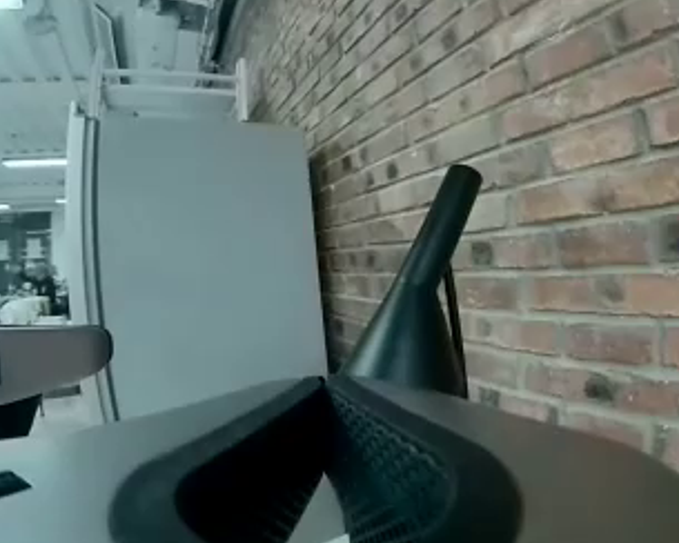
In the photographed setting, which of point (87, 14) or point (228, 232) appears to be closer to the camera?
point (228, 232)

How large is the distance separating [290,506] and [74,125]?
0.768 metres

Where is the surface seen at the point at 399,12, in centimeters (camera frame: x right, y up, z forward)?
(12.1, 49.9, 52.8)

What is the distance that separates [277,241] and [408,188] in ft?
1.071

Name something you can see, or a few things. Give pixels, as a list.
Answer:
- lamp (421, 290)

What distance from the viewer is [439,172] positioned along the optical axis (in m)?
0.533

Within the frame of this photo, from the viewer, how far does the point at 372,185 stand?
0.695 m

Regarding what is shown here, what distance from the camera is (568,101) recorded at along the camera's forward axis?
0.326m

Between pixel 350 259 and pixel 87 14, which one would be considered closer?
pixel 350 259

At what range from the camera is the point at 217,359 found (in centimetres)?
69.8

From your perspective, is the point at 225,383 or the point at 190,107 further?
the point at 190,107

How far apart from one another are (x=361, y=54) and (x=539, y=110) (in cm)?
45.6

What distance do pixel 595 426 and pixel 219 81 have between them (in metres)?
1.519

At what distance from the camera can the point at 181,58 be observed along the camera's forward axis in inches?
70.86

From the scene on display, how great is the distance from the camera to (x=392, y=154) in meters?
0.626

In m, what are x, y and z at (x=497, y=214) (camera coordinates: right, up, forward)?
(0.227, 0.076, 0.452)

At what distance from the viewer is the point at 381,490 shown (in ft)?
0.279

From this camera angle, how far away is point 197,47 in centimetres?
171.3
